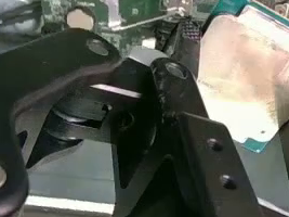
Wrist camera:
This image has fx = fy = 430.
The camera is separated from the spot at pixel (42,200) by 0.24 meters.
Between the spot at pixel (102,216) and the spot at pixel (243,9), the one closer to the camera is the spot at pixel (243,9).
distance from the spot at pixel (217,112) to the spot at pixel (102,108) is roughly 0.06 meters
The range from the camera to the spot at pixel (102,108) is 0.11 meters.
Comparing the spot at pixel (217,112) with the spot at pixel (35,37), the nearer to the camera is the spot at pixel (217,112).
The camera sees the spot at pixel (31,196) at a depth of 0.24 meters.
